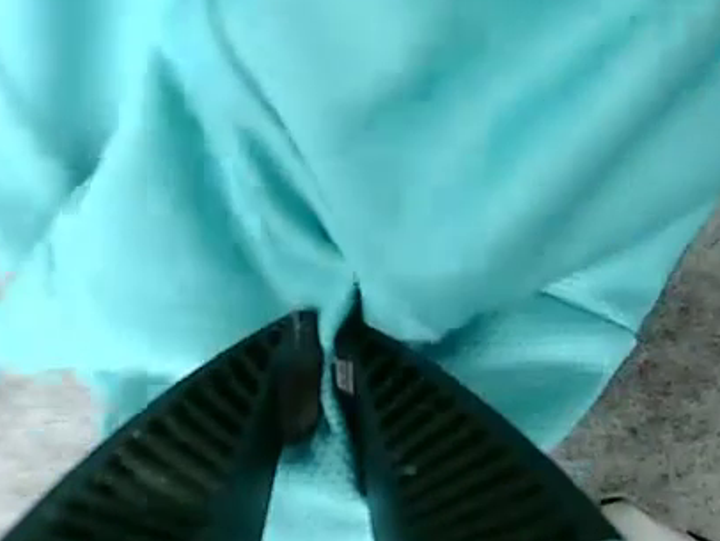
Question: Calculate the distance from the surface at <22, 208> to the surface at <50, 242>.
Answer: They're about 0.8 cm apart.

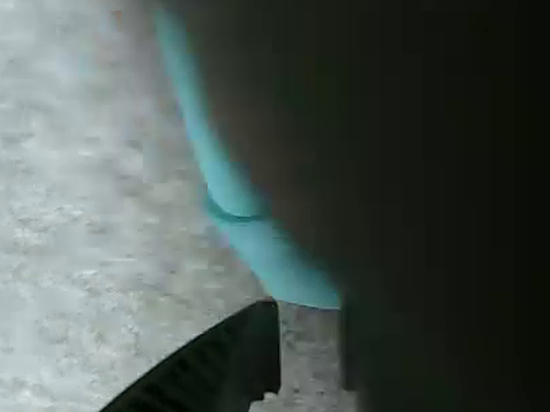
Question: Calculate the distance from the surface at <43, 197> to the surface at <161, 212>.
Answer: They're about 2.7 cm apart.

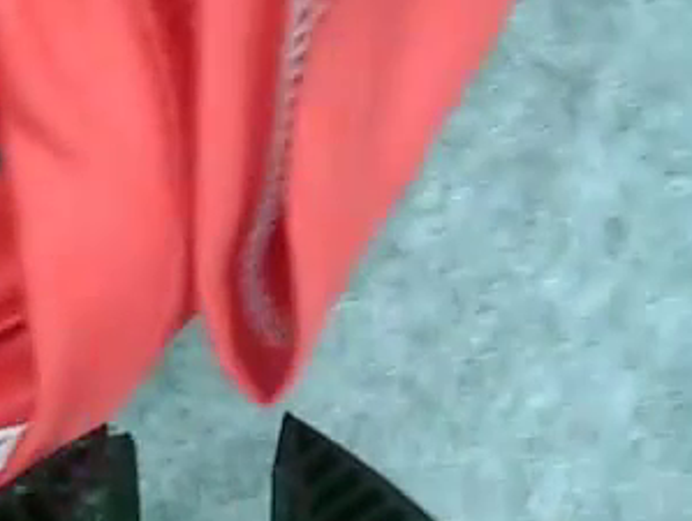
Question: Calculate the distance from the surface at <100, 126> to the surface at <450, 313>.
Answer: They're about 9.9 cm apart.

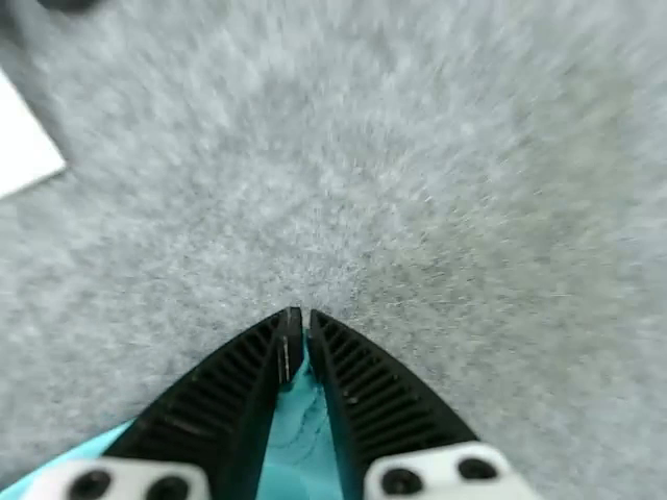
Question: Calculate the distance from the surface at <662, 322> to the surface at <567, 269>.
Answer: They're about 5.8 cm apart.

